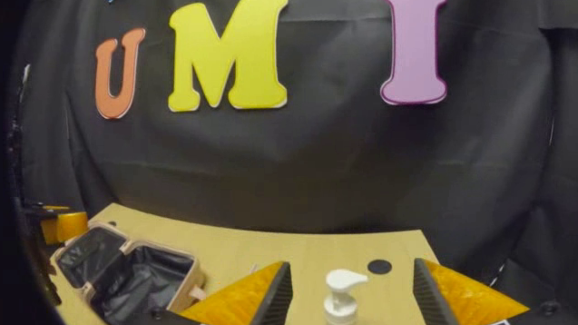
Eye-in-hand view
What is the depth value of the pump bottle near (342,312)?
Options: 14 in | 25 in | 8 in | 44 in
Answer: 14 in
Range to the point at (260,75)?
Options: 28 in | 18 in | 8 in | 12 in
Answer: 28 in
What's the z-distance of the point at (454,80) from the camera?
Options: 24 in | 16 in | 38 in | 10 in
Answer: 24 in
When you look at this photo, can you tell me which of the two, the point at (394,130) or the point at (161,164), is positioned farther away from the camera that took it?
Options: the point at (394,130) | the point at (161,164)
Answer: the point at (161,164)
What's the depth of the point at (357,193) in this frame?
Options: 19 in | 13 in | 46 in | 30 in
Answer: 30 in
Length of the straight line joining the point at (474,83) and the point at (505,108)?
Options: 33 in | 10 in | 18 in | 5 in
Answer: 5 in
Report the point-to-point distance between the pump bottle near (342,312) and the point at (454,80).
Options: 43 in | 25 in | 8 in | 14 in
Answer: 25 in
